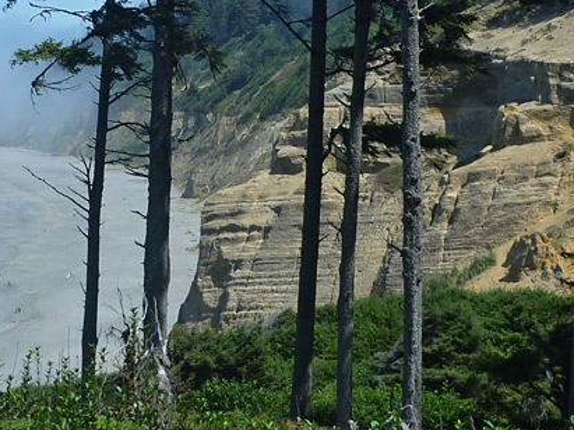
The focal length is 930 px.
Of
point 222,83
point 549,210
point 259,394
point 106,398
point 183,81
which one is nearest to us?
point 106,398

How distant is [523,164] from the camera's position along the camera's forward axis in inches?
859

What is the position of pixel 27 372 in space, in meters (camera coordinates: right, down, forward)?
(-1.87, 1.15, 6.52)

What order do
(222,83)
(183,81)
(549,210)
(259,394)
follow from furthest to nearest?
1. (222,83)
2. (549,210)
3. (183,81)
4. (259,394)

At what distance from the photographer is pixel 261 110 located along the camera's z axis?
61179 millimetres

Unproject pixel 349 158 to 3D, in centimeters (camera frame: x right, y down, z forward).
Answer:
(76, -71, 1194)

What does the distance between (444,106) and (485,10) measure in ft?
16.3

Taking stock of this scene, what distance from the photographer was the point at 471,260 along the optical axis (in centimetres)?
2114

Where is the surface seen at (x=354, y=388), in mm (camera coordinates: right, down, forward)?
(926, 2518, 13849)

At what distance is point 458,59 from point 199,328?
1236 centimetres

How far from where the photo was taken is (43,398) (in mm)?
6455

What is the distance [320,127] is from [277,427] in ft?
23.1

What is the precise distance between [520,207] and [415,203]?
1136 centimetres

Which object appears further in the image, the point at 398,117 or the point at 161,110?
the point at 398,117

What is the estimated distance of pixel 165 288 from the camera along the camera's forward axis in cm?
1366

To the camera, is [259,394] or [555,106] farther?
[555,106]

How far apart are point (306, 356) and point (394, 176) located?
12.3 meters

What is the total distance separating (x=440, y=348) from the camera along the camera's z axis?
14.8 m

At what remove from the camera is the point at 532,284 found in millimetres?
19170

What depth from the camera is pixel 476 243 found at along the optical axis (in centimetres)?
2136

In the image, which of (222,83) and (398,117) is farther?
(222,83)

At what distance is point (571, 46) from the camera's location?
24.1 m

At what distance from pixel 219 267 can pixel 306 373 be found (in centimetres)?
1126
